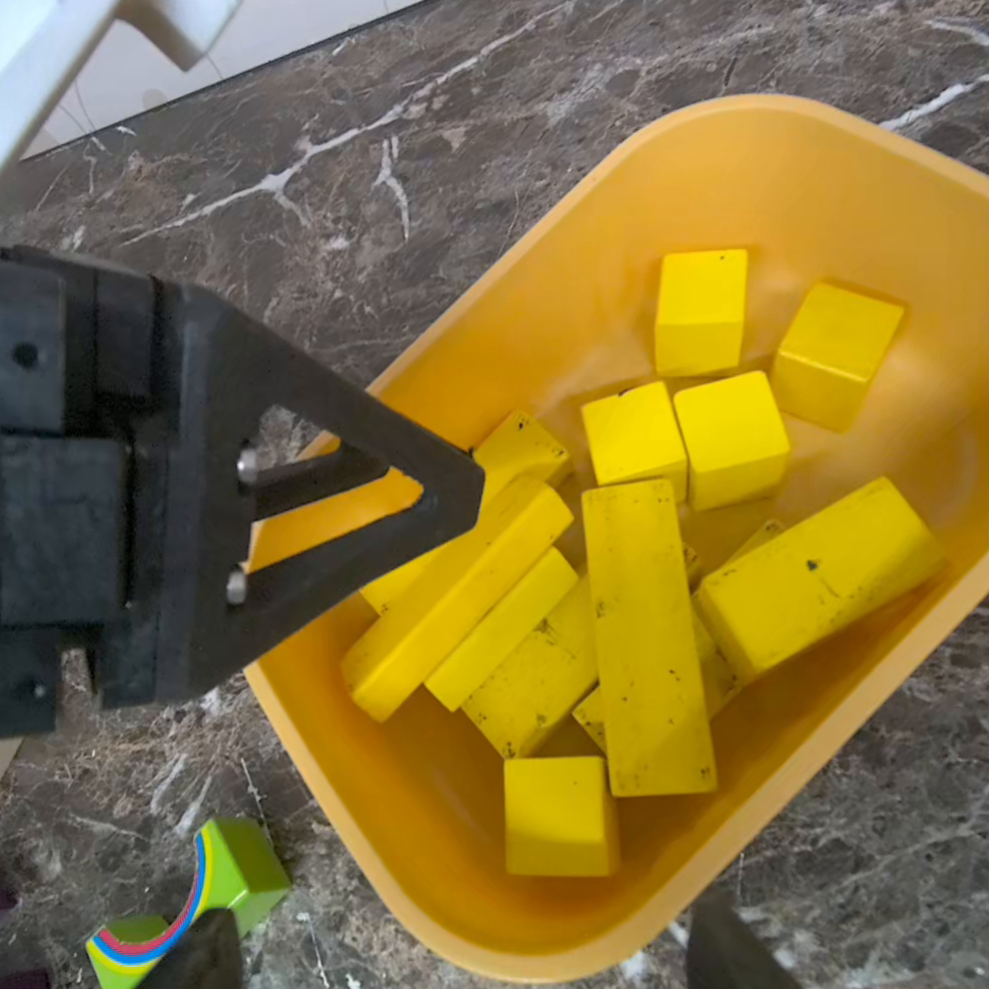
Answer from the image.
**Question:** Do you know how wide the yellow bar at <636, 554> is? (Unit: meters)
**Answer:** Approximately 0.028 metres

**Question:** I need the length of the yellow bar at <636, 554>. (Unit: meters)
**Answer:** Approximately 0.090 metres

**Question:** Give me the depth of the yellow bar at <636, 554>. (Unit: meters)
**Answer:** Approximately 0.214 metres

